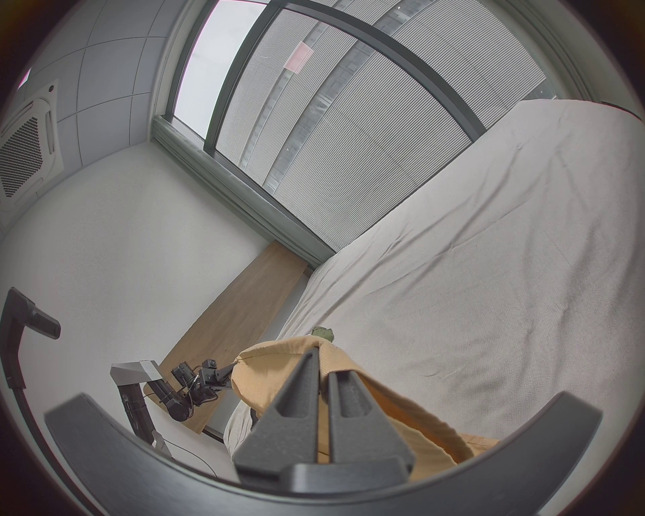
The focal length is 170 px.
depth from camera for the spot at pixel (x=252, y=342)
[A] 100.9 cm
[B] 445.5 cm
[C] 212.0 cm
A

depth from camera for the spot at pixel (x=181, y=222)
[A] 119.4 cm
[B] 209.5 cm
A

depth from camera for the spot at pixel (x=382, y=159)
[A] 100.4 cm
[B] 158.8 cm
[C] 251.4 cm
A

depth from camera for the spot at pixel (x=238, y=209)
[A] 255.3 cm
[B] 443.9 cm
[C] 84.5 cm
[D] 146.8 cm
D

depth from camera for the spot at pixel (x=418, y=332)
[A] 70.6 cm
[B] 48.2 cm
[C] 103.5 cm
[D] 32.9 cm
D

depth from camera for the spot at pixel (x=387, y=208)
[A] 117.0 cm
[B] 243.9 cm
A

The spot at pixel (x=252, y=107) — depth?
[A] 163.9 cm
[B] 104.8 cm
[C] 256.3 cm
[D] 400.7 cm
B

